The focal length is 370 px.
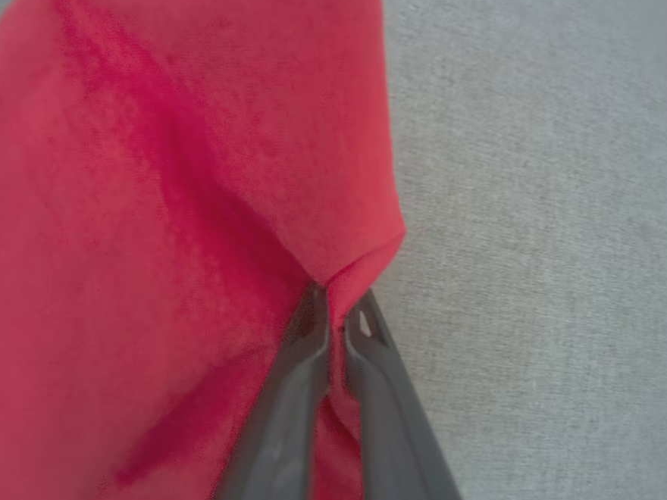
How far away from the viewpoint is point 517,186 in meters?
0.153

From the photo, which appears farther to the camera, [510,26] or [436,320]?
[510,26]

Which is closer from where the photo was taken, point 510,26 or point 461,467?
point 461,467

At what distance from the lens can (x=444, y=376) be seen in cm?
13.5

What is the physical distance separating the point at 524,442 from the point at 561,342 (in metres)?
0.044

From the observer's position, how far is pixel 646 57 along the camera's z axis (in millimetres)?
190

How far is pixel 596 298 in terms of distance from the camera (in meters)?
0.155

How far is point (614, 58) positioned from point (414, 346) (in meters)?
0.178

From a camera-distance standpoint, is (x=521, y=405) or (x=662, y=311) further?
(x=662, y=311)

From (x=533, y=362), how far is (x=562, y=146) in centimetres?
9.5

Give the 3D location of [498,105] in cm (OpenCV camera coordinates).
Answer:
(7.0, -6.1, 15.8)

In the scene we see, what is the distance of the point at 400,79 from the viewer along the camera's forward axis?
149mm

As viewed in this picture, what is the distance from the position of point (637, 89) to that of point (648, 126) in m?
0.020

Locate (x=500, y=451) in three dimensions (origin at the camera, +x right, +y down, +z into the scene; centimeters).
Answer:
(6.6, 7.9, 13.7)

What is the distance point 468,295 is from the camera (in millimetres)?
141

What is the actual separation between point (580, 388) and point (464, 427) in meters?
0.057

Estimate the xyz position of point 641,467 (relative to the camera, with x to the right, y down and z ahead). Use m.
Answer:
(0.139, 0.098, 0.151)

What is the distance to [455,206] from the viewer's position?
0.145 m

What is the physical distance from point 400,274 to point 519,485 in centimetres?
9.9

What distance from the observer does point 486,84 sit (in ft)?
0.520

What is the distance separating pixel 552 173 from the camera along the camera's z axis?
0.159m
